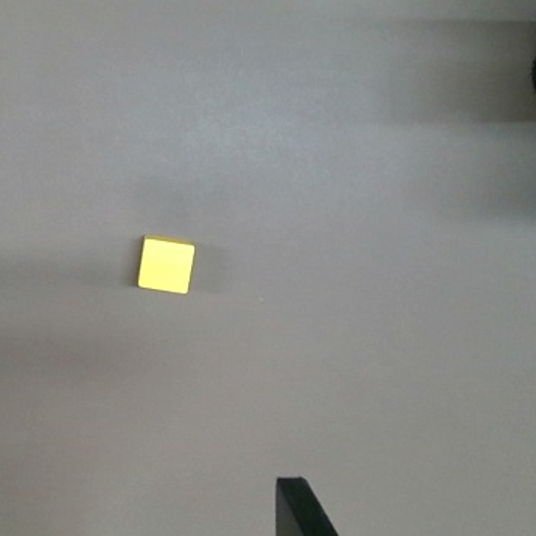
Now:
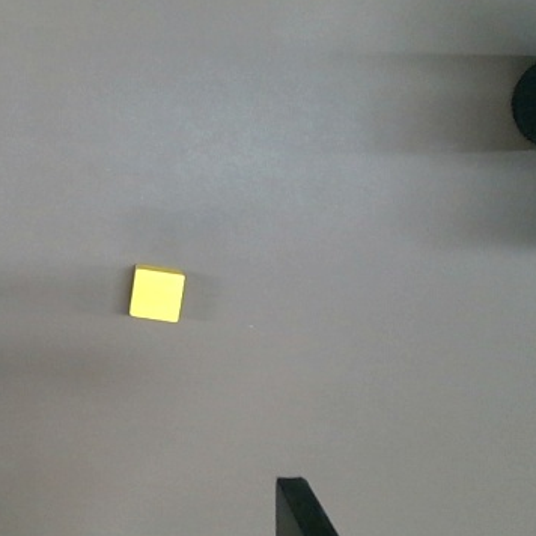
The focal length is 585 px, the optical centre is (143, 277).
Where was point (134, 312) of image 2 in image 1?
[143, 283]
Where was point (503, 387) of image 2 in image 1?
[516, 364]
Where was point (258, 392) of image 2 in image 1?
[267, 366]
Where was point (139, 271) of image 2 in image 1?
[148, 242]
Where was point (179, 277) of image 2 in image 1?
[189, 248]
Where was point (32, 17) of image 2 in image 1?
out of view
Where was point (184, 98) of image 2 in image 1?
[195, 65]
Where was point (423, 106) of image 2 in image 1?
[441, 74]
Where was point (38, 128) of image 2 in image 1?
[46, 95]
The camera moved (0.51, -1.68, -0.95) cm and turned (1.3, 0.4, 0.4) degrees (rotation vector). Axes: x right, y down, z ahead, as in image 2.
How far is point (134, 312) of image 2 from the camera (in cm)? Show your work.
Match in image 1: (143, 283)
Lens distortion: small
Without the rotation = (143, 283) rotated by (-1.3, -0.4, -0.4) degrees = (139, 296)
Disparity in y = 296 - 312 = -16 px
Pixels from centre = 296 - 277 = 19 px
Depth = (focal length · move down - pixels from centre · move ahead) / disparity = (585 · (-1.68) - 19 · (-0.95)) / (-16) = (-982.8 - (-18.05)) / (-16) = -964.75 / (-16) = 60.3 cm
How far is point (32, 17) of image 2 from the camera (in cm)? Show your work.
Match in image 1: out of view, so can't triangulate
Depth by eye ≈ 59.5 cm
